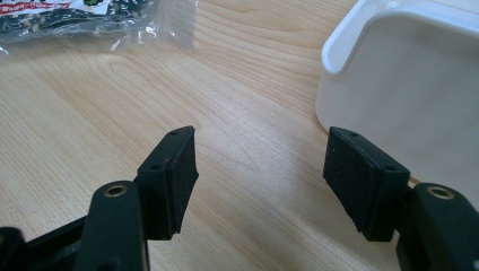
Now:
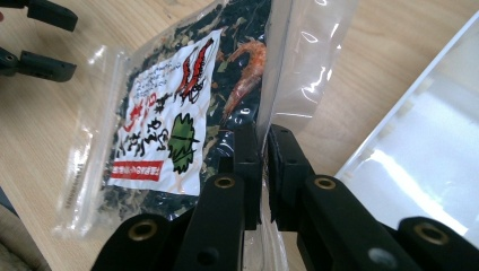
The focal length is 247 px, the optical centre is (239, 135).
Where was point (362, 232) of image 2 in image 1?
on the gripper
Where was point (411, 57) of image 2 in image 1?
out of view
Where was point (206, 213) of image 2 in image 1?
on the gripper
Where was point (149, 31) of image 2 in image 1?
out of view
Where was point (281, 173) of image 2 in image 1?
on the gripper
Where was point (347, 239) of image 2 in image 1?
on the gripper
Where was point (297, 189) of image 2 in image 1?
on the gripper
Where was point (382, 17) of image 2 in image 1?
out of view
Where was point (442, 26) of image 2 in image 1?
out of view
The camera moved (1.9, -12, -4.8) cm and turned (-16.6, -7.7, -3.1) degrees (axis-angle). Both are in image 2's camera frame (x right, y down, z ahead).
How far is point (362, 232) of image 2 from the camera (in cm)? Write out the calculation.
In image 1: it moves with the camera, so can't triangulate
Depth ≈ 5.4 cm
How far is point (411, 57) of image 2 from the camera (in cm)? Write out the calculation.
In image 1: out of view, so can't triangulate
Depth ≈ 21.6 cm
